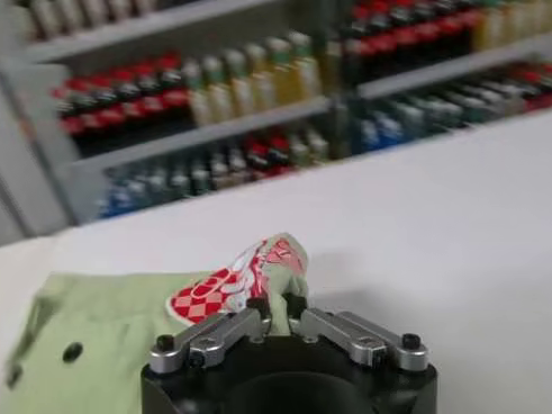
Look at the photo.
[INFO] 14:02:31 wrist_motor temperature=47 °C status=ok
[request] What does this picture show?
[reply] A black and metal gripper is over a light green piece of clothing on a white surface, with blurry shelves of bottles in the background.
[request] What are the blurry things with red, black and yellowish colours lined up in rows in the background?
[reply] They look like bottles of drinks on shelves.
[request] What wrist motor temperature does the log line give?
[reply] The log line gives a wrist motor temperature of 47 °C.
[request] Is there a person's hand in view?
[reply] No, there is no hand in view.
[request] Quick one: depth of the surface at (540, 291)? Give it in cm.
[reply] 29.9 centimetres
[request] If I'm looking through this camera, how far away is the shirt @ (107, 338)? Give it in cm.
[reply] 32.2 centimetres
